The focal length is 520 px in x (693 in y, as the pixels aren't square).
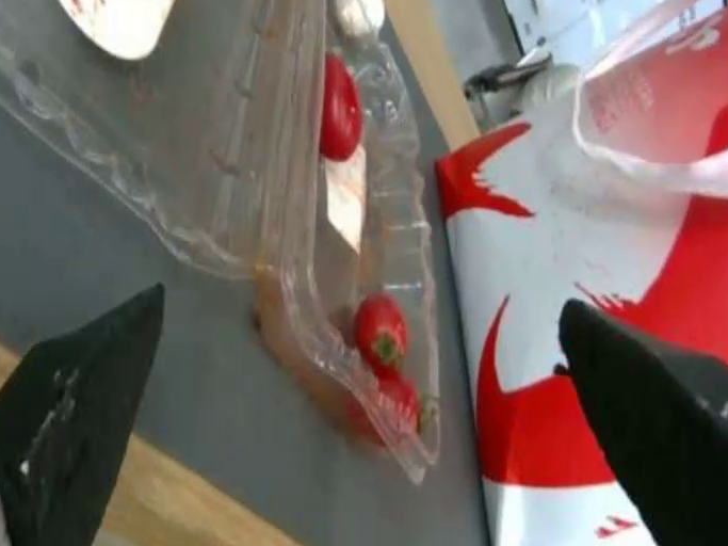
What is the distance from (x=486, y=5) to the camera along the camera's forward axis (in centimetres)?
304.0

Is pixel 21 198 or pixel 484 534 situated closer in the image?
pixel 21 198

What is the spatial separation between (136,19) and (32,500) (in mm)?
119

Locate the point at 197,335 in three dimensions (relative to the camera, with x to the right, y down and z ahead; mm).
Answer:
(-50, 14, 151)

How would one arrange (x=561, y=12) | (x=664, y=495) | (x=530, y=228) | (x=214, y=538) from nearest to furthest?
(x=664, y=495), (x=214, y=538), (x=530, y=228), (x=561, y=12)

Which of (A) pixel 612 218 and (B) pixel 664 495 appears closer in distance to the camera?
(B) pixel 664 495

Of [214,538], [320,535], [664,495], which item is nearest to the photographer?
[664,495]

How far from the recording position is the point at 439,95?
0.609 meters

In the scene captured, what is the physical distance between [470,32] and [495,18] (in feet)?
0.464

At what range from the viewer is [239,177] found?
0.179 meters

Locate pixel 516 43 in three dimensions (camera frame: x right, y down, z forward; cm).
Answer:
(85.4, -97.0, 307.1)

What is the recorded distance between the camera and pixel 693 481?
87 mm

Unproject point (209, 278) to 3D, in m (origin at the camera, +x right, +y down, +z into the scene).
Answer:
(-0.049, 0.001, 0.161)

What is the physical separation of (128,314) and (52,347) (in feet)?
0.059

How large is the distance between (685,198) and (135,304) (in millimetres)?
301

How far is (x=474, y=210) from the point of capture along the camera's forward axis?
1.416 feet

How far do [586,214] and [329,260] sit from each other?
20.3 centimetres

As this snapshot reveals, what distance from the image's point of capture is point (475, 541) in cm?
31.4

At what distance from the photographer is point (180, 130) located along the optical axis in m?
0.160

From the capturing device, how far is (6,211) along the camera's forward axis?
10.3 centimetres

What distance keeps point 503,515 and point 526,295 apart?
4.39 inches

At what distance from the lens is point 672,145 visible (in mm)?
320

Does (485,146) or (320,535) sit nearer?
(320,535)
